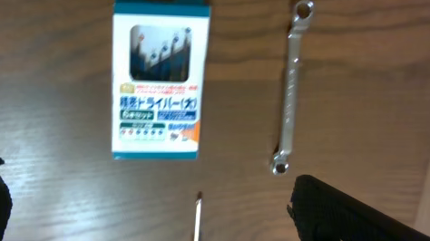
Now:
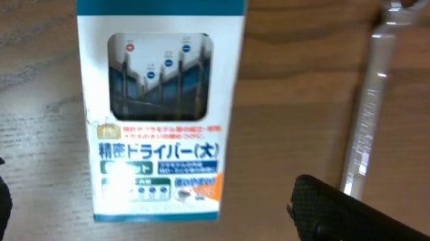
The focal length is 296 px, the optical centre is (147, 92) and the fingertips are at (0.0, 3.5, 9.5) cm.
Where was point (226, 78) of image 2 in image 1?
[199, 55]
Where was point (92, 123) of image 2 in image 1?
[117, 83]
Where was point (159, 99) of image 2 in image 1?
[159, 69]
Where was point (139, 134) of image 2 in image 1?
[146, 91]
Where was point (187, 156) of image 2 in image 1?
[176, 107]
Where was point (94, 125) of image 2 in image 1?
[118, 84]
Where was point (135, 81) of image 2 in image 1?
[144, 59]
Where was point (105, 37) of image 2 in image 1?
[129, 27]
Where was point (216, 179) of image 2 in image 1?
[195, 125]
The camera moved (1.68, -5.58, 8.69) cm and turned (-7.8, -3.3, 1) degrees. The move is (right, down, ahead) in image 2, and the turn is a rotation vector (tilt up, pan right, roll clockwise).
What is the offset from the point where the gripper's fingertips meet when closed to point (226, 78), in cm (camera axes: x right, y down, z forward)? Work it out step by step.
Same point in image 1: (199, 55)
Lens distortion: small
Corrected for the turn = (199, 55) rotated by (7.8, 3.3, -1) degrees = (217, 11)
Shift in y = 11 - 78 = -67 px
Pixels from centre = 11 - 92 = -81 px
Depth = (focal length × move down - pixels from centre × move ahead) / shift = (296 × (-5.58) - (-81) × 8.69) / (-67) = (-1651.68 - (-703.89)) / (-67) = -947.79 / (-67) = 14.1 cm
Right of the camera = (x - centre x) × depth / focal length = (226 - 147) × 14.1 / 296 = 3.8 cm
Down from the camera = (y - centre y) × depth / focal length = (78 - 92) × 14.1 / 296 = -0.7 cm
Offset = (right, down, depth) - fingertips = (3.8, -0.7, 14.1) - (0.0, 3.5, 9.5) = (3.8, -4.2, 4.6) cm
Between the fingers? no
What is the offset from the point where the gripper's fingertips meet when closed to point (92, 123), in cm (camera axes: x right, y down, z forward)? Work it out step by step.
Same point in image 1: (117, 83)
Lens distortion: small
Corrected for the turn = (117, 83) rotated by (7.8, 3.3, -1) degrees = (133, 43)
Shift in y = 43 - 123 = -80 px
Pixels from centre = 43 - 92 = -49 px
Depth = (focal length × move down - pixels from centre × move ahead) / shift = (296 × (-5.58) - (-49) × 8.69) / (-80) = (-1651.68 - (-425.81)) / (-80) = -1225.87 / (-80) = 15.3 cm
Right of the camera = (x - centre x) × depth / focal length = (92 - 147) × 15.3 / 296 = -2.8 cm
Down from the camera = (y - centre y) × depth / focal length = (123 - 92) × 15.3 / 296 = 1.6 cm
Offset = (right, down, depth) - fingertips = (-2.8, 1.6, 15.3) - (0.0, 3.5, 9.5) = (-2.8, -1.9, 5.8) cm
Between the fingers? no
